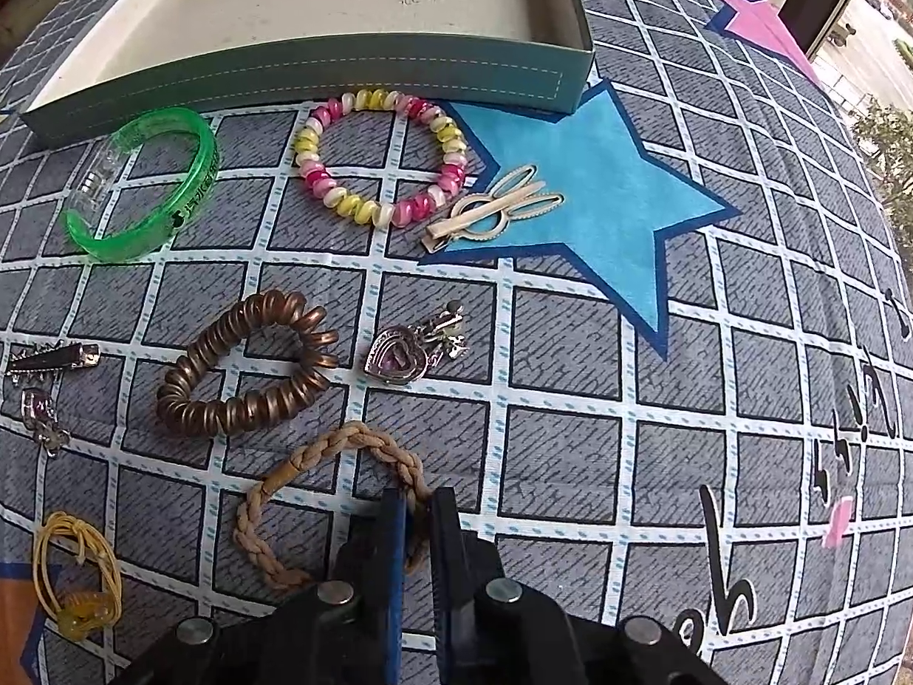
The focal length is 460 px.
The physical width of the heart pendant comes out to 0.018 m.
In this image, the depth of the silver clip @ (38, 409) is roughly 0.138 m.
